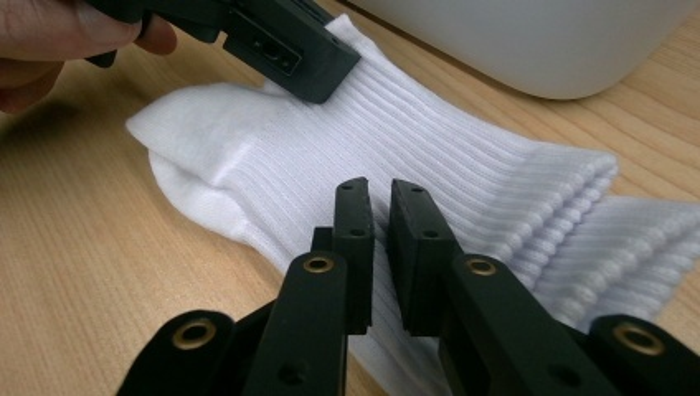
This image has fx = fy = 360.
How far is the spot at (385, 289) from where the picture was taken? Roughly is fine.

10 centimeters

The spot at (111, 150) to the sock at (430, 149), how far? Roughly is fine.

13 centimeters

